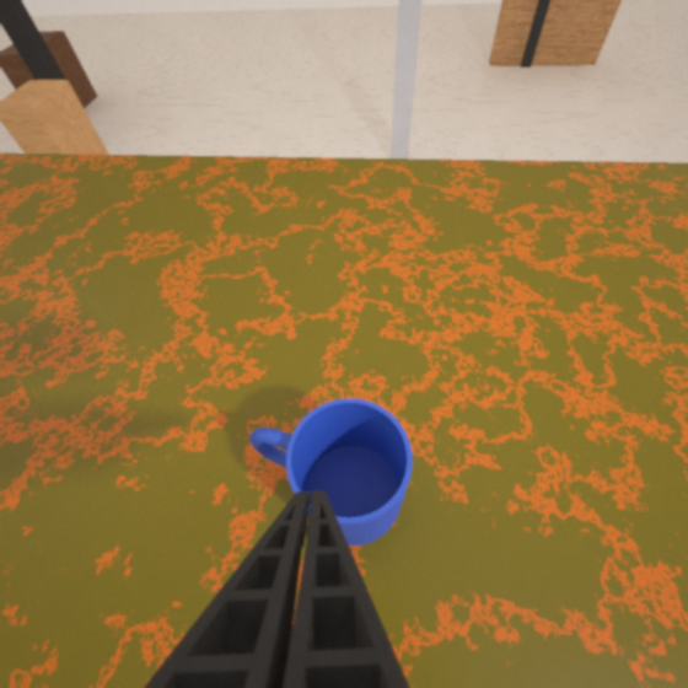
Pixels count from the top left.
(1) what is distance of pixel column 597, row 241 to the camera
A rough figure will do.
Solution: About 43 cm.
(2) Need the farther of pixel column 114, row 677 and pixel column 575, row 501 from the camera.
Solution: Pixel column 575, row 501.
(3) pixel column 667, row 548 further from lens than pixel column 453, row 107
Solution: No.
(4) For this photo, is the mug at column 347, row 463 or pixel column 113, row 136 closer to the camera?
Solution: The mug at column 347, row 463.
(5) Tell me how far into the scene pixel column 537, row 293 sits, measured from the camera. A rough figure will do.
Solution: About 39 cm.
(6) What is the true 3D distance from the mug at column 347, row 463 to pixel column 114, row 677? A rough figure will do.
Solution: About 19 cm.
